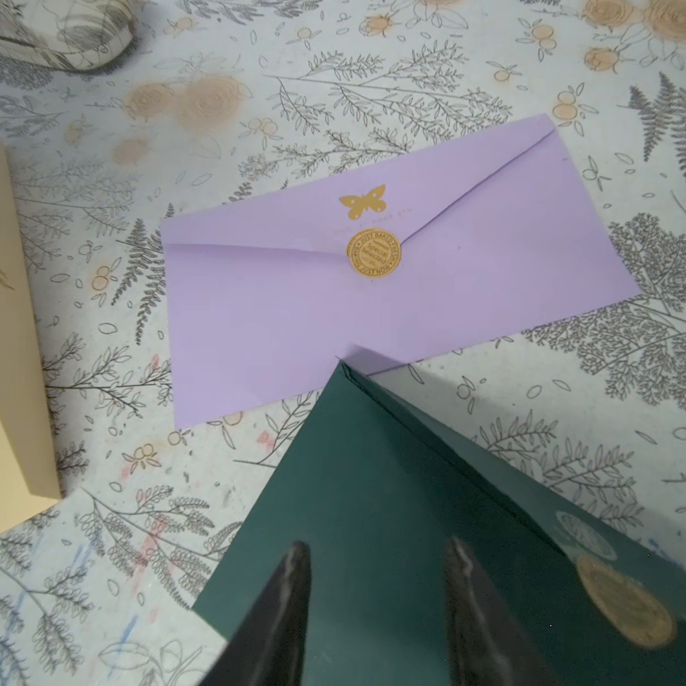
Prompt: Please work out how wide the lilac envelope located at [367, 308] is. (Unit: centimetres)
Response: 10.7

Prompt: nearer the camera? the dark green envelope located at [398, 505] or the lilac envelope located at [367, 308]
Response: dark green envelope

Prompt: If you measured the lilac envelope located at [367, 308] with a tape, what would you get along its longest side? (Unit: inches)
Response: 8.7

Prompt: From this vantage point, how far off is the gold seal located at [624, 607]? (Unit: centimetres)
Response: 9.8

